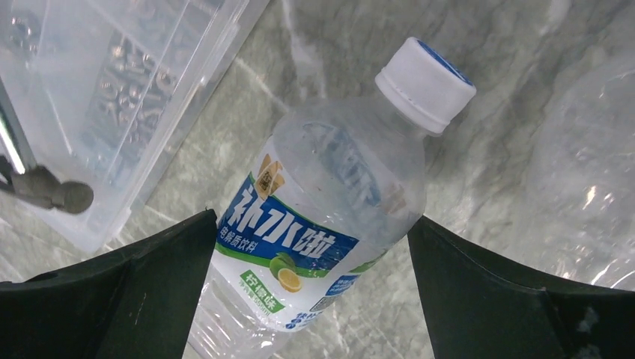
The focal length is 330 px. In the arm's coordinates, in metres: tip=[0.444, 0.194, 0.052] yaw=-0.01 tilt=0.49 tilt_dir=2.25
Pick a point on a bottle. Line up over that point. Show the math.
Bottle: pixel (329, 201)
Going straight down, the gripper lands at: (310, 218)
Offset right in the picture: about 0.015 m
Offset up in the picture: about 0.024 m
Picture right, in the arm's axes = (cos(yaw), sin(yaw)) = (cos(-0.01), sin(-0.01)) = (1.000, -0.010)
Picture up, in the arm's axes = (-sin(yaw), cos(yaw)) = (0.010, 1.000)
Move = offset right * picture right + offset up * picture up = 0.015 * (1.000, -0.010) + 0.024 * (0.010, 1.000) = (0.015, 0.024) m
Target = tip + move = (0.444, 0.194) + (0.015, 0.024) = (0.459, 0.218) m
Distance to move = sqrt(0.015^2 + 0.024^2) = 0.028 m
Already lined up (within 0.02 m)? 0.028 >= 0.02, so no
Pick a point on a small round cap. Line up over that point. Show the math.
Small round cap: pixel (426, 87)
Going straight down, the gripper lands at: (310, 218)
Offset right in the picture: about 0.042 m
Offset up in the picture: about 0.063 m
Picture right, in the arm's axes = (cos(yaw), sin(yaw)) = (cos(-0.01), sin(-0.01)) = (1.000, -0.010)
Picture up, in the arm's axes = (-sin(yaw), cos(yaw)) = (0.010, 1.000)
Move = offset right * picture right + offset up * picture up = 0.042 * (1.000, -0.010) + 0.063 * (0.010, 1.000) = (0.043, 0.063) m
Target = tip + move = (0.444, 0.194) + (0.043, 0.063) = (0.487, 0.257) m
Distance to move = sqrt(0.043^2 + 0.063^2) = 0.076 m
Already lined up (within 0.02 m)? 0.076 >= 0.02, so no
